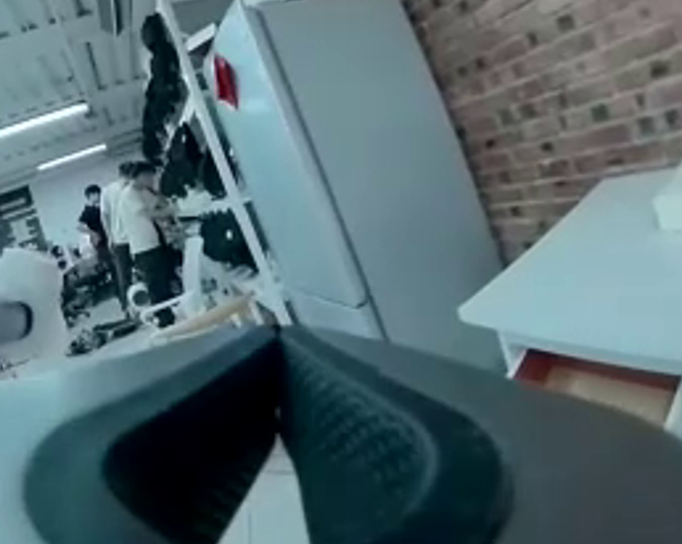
The surface at <352, 136> has a depth from the camera of one hundred one centimetres.
Weighing the surface at <117, 96> against the surface at <88, 159> for camera distance, the nearer is the surface at <117, 96>.
The surface at <38, 154> sits three hundred eighty-one centimetres from the camera.
The distance separating the surface at <38, 154> and the surface at <249, 14> is roughly four hundred fifty-four centimetres.
